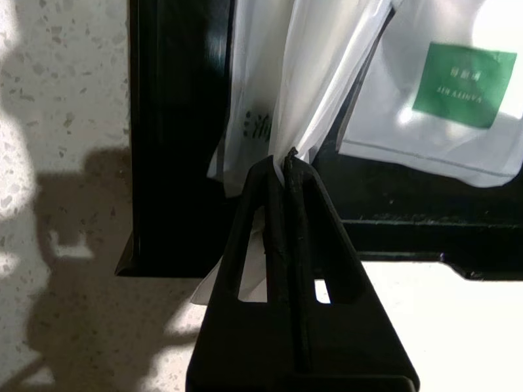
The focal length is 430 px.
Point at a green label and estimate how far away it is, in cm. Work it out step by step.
Pixel: (455, 102)
Opposite edges: (423, 70), (505, 93)
Apparent size = √((505 − 423)² + (93 − 70)²) = 85 px
Physical size ≈ 3.0 cm
Distance = focal length × physical size / apparent size = 430 × 3.0 / 85 = 15.2 cm
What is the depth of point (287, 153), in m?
0.14
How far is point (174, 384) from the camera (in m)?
0.23
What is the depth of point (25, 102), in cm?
17.6
